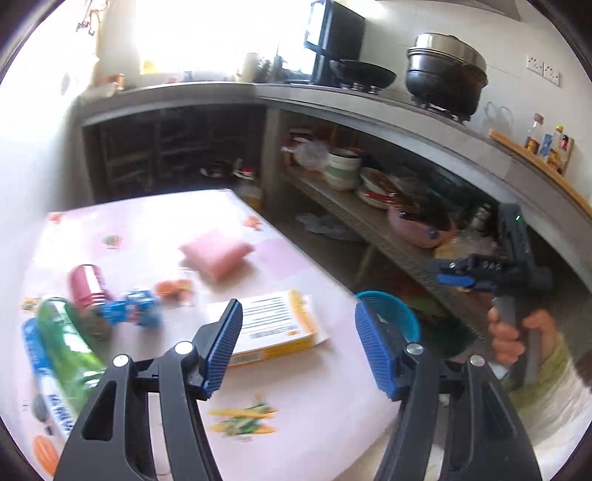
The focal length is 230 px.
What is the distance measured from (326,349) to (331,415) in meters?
0.086

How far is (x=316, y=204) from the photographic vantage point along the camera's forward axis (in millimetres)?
1378

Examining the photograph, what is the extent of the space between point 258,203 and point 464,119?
40.76 inches

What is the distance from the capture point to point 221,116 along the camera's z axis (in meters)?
1.193

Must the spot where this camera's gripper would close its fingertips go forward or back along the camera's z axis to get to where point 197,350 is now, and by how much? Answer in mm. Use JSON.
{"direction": "back", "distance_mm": 55}

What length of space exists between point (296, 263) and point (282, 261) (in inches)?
0.87

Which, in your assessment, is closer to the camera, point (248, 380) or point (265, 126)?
point (248, 380)

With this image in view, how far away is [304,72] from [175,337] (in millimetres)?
1665

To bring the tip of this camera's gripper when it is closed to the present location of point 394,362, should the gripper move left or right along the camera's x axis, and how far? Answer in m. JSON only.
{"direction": "right", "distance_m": 0.031}

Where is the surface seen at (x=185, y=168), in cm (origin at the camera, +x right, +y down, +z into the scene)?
(-72.4, -52.9, 129.9)

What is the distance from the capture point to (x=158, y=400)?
16.6 cm

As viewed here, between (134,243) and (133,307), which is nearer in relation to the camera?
(133,307)

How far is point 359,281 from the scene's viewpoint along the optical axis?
34.86 inches

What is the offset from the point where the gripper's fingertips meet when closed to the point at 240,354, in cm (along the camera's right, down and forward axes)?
(-5.7, 7.5, 8.1)

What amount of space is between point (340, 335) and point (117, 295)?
32.6cm

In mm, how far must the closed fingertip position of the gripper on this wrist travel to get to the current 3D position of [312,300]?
193

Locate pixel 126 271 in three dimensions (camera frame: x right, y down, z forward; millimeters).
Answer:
(-275, 37, 291)

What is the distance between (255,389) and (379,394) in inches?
5.59

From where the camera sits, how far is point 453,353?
2.292 feet

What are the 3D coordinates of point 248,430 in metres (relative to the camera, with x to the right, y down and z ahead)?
(-0.046, 0.179, 0.166)

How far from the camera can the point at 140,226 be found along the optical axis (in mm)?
385

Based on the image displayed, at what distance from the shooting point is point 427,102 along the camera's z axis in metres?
0.505

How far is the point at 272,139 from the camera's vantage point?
1017 millimetres

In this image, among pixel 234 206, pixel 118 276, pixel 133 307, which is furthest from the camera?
pixel 234 206

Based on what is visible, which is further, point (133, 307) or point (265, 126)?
point (265, 126)

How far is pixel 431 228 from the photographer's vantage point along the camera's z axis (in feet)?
1.846

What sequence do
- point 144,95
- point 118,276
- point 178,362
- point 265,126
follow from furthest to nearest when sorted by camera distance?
point 265,126 → point 144,95 → point 118,276 → point 178,362
